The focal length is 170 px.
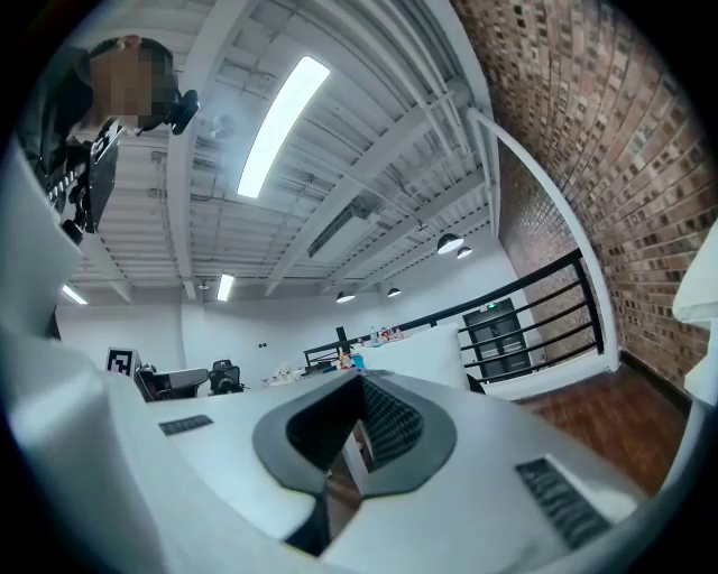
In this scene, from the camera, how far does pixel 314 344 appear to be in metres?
5.02

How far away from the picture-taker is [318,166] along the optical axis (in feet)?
6.08

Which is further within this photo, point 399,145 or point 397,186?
point 397,186

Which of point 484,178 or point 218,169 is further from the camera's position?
point 484,178

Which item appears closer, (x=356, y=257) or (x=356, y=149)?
(x=356, y=149)

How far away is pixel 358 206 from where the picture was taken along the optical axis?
8.735 ft

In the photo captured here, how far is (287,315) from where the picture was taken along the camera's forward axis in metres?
4.82

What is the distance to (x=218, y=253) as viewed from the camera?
2610mm

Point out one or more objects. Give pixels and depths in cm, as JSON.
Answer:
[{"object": "cushion", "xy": [422, 352], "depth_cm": 53.9}]

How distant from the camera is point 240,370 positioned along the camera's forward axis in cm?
336.9

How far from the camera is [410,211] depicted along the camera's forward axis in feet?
10.97

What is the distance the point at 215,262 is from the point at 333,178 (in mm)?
2841

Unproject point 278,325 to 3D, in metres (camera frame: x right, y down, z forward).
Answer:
(-2.290, 1.265, 4.516)

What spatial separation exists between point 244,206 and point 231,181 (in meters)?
0.46

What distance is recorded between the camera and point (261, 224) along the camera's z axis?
8.043 ft

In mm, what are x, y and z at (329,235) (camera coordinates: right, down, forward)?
(-525, -826, 2958)

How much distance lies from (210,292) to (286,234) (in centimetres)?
275.8

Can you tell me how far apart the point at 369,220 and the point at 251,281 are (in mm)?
3521
